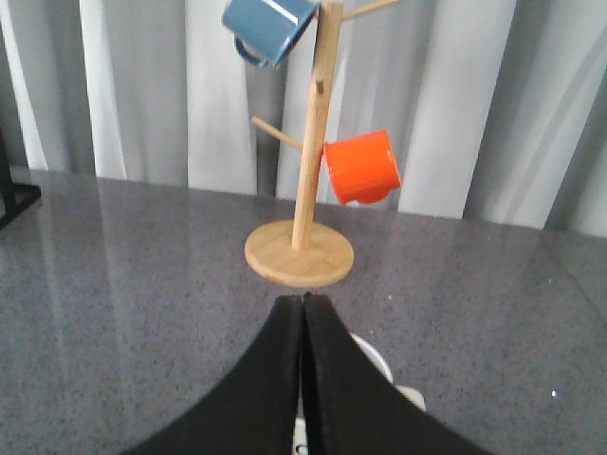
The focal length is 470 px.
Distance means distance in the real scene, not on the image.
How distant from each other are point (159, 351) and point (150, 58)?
0.395 m

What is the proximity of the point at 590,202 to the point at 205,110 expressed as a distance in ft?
1.853

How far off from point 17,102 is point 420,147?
0.553 meters

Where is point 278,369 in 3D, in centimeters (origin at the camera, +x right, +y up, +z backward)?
(-0.4, -2.6, -7.9)

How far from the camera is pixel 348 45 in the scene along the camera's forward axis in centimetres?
57.0

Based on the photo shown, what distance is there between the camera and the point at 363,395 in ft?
0.227

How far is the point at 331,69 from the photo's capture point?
1.442ft

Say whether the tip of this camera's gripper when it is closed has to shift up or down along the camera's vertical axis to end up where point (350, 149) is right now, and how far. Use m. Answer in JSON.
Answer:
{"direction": "up", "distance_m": 0.101}

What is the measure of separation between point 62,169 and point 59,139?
0.045 meters

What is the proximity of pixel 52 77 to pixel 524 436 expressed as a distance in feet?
2.261

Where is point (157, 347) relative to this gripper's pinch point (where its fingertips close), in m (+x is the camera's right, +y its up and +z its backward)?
(-0.129, -0.084, -0.299)

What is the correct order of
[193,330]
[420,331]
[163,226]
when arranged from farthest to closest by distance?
[163,226]
[420,331]
[193,330]

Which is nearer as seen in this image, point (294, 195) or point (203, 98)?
point (203, 98)

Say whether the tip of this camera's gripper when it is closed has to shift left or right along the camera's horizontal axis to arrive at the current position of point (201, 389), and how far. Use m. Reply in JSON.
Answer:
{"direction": "left", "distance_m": 0.083}

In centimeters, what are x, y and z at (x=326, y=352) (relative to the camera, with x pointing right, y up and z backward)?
(0.5, -2.4, -8.4)

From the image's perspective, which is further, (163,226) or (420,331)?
(163,226)

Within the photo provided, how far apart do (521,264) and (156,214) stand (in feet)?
1.549

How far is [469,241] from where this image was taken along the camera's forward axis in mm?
633

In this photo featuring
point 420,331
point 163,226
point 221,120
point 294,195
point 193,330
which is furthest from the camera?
point 294,195

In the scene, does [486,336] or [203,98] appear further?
[203,98]

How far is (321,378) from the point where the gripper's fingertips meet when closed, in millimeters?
42

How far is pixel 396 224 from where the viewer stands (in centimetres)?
65.5

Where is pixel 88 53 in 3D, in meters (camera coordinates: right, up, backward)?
(-0.268, 0.207, -0.597)

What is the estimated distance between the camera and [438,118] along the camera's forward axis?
0.611 metres

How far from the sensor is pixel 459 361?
1.440 ft

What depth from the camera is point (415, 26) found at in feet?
1.895

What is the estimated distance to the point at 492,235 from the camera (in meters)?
0.654
